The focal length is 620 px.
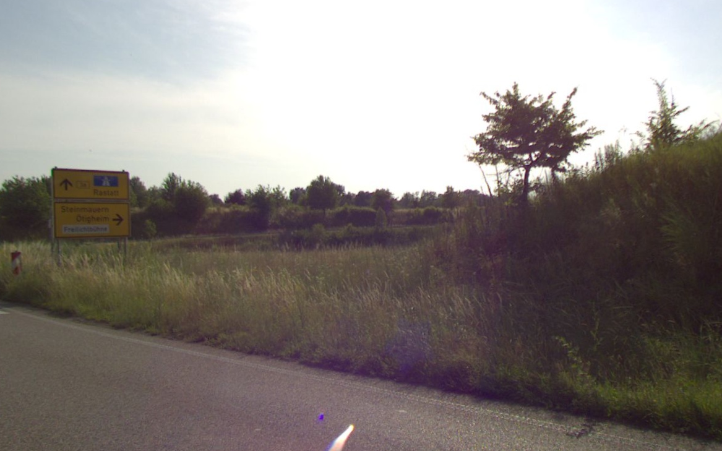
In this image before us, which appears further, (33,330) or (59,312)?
(59,312)

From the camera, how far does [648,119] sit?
13.9 m

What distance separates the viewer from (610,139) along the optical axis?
12154 mm

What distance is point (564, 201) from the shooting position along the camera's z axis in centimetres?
1167

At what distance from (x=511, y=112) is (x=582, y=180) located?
7.27 ft

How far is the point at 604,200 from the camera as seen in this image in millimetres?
10838

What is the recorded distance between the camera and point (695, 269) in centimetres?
824

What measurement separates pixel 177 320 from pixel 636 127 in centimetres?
1094

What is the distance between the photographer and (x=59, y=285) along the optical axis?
1438cm

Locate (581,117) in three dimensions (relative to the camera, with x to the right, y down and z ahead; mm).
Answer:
(4925, -2352, 13749)

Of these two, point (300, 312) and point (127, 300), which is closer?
point (300, 312)

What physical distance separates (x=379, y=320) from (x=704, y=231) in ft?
15.3

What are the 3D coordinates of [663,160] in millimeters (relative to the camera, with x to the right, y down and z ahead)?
(5189, -1077, 10506)

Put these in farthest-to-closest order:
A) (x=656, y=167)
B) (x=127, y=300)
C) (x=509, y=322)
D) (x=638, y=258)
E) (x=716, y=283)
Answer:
(x=127, y=300) > (x=656, y=167) > (x=638, y=258) > (x=716, y=283) > (x=509, y=322)

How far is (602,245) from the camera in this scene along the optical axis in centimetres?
957

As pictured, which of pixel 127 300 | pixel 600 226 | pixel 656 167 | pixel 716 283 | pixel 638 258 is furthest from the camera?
pixel 127 300

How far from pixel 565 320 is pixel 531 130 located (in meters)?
7.17

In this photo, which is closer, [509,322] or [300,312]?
[509,322]

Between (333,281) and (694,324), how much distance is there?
6.64 metres

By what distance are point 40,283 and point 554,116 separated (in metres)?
13.7

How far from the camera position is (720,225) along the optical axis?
28.8 feet

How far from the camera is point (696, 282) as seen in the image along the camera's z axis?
8.10 m

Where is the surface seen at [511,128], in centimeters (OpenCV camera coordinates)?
(322, -200, 1315)
